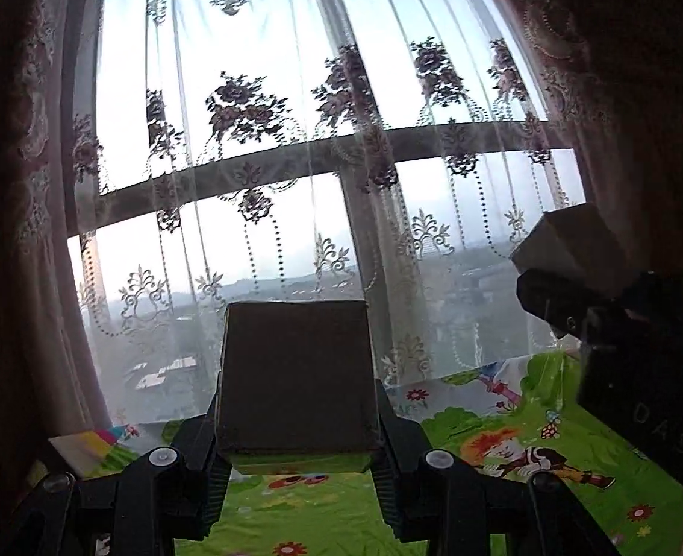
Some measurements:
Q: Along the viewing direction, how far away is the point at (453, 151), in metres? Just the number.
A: 0.765
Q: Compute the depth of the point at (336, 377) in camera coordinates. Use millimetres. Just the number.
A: 93
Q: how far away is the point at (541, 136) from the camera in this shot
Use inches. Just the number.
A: 29.1
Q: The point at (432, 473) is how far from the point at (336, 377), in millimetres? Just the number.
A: 35
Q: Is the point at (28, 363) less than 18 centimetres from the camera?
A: No.
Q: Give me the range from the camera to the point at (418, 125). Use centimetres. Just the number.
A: 76.8
